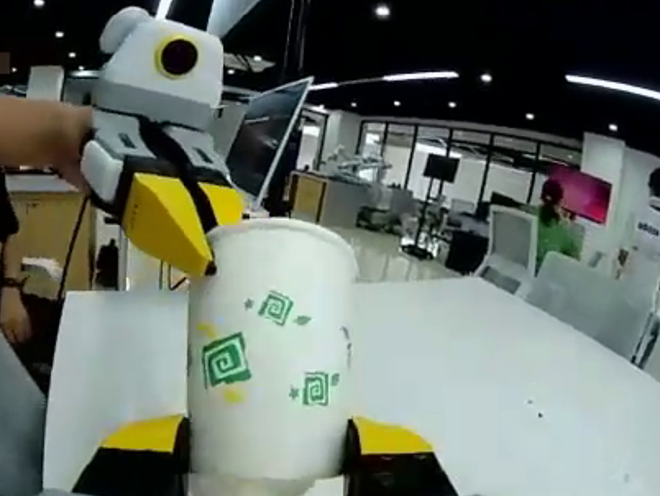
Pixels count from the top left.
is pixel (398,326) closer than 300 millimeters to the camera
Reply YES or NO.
NO.
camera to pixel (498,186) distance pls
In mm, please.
The camera is 4963 millimeters from pixel (498,186).
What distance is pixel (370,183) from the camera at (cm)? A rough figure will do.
Estimated at 517 centimeters.
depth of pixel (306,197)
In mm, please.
Estimated at 5231 millimeters.
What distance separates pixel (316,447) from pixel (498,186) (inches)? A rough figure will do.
~223 inches
